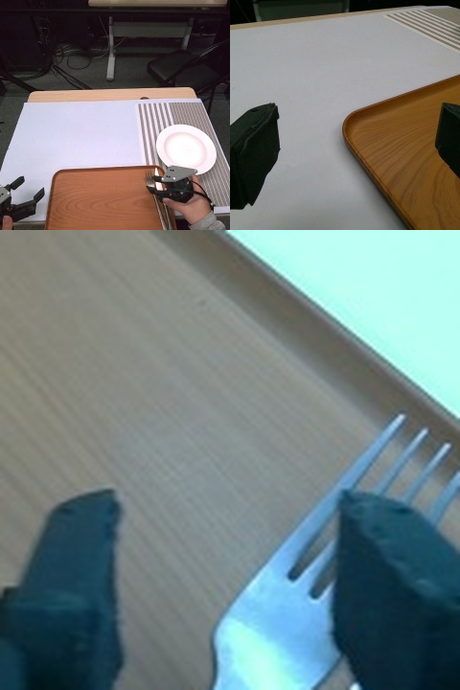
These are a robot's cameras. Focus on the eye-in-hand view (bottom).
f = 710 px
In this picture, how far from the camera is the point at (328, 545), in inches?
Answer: 6.1 inches
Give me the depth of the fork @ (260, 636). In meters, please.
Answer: 0.143 meters
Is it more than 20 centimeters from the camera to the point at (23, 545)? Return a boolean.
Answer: false
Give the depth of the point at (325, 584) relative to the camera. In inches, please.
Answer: 5.9 inches
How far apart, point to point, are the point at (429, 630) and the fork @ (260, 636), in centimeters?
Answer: 7.4 centimeters
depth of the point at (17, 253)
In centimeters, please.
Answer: 20.5 centimeters
